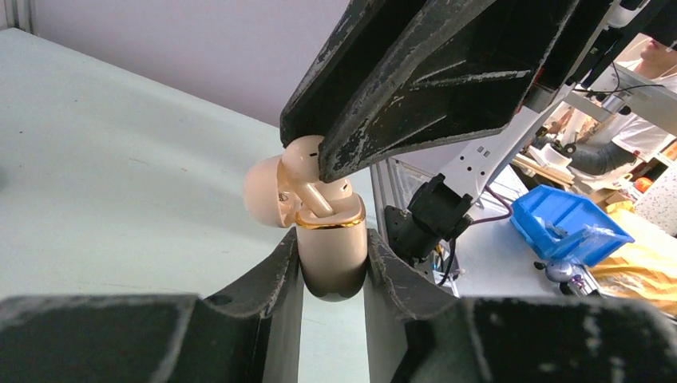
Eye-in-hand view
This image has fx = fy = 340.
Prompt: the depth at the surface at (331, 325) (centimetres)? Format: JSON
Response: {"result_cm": 41.7}

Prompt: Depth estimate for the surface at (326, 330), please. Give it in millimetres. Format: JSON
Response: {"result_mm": 408}

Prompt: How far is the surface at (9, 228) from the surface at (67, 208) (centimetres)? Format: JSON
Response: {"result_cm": 5.2}

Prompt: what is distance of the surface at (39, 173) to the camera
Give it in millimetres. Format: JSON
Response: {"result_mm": 405}

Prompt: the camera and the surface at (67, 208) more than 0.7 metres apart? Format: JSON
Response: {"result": false}

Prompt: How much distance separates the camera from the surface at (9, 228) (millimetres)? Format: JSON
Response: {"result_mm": 343}

